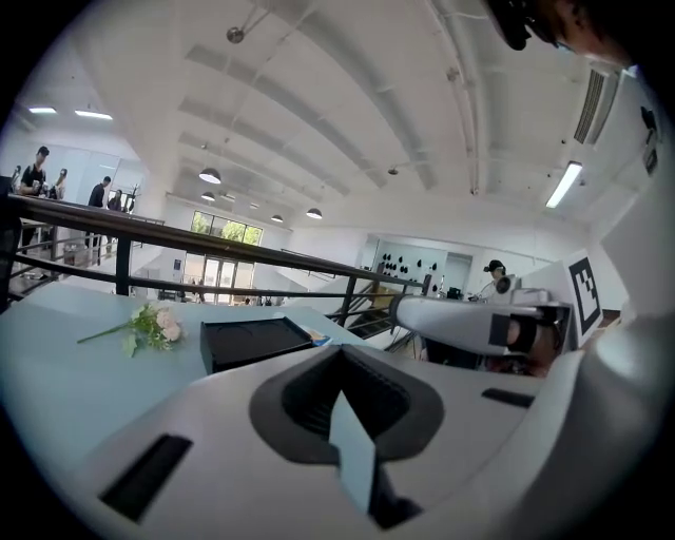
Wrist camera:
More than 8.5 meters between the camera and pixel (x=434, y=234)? no
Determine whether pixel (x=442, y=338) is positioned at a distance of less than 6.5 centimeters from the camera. no
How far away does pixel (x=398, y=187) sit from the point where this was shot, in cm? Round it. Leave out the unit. 416
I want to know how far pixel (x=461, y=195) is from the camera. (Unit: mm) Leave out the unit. 3328
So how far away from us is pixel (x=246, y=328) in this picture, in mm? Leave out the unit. 352
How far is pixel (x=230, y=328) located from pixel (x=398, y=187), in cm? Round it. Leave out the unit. 499
